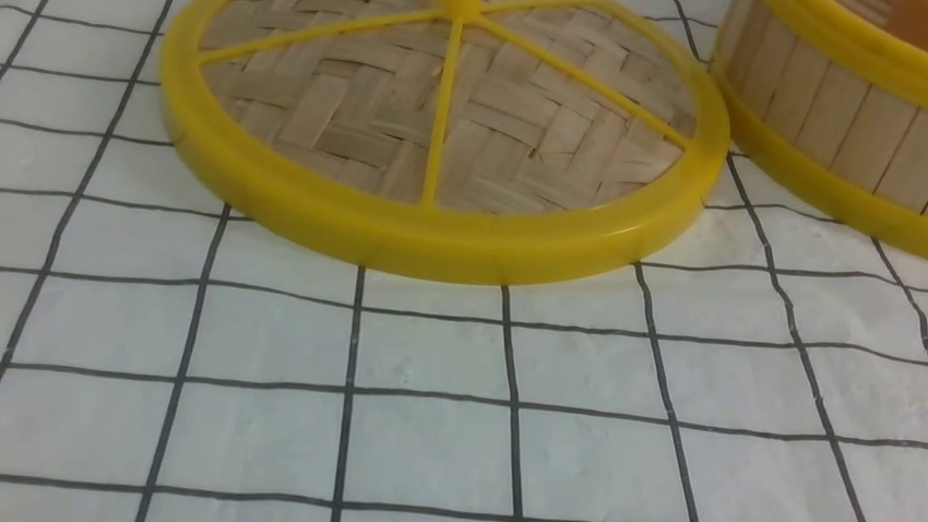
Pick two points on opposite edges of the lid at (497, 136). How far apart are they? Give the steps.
Real size ~ 20.8 cm
Edges: (175, 136), (727, 136)
Size in the image = 727 - 175 = 552 px
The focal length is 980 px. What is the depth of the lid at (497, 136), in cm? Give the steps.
Depth = focal length * real size / size in the image = 980 * 20.8 / 552 = 36.9 cm
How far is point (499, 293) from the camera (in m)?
0.32
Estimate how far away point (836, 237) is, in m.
0.37
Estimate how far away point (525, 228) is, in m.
0.33
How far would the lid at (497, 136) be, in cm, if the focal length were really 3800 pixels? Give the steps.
Depth = focal length * real size / size in the image = 3800 * 20.8 / 552 = 143.2 cm
